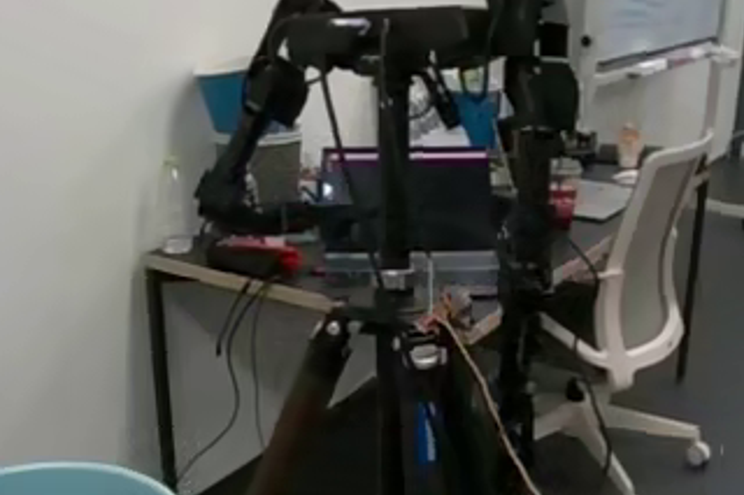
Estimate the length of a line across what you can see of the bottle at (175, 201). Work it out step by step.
Real span: about 21.0 cm
Opposite edges: (175, 159), (175, 254)
Span in pixels = 254 - 159 = 95 px
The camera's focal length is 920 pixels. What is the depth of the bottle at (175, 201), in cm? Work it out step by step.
Distance = focal length * real span / span in pixels = 920 * 21.0 / 95 = 203.4 cm
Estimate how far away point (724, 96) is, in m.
5.813
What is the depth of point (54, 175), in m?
1.761
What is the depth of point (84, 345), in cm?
191.1
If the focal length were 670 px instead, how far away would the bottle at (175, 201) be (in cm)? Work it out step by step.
Distance = focal length * real span / span in pixels = 670 * 21.0 / 95 = 148.1 cm
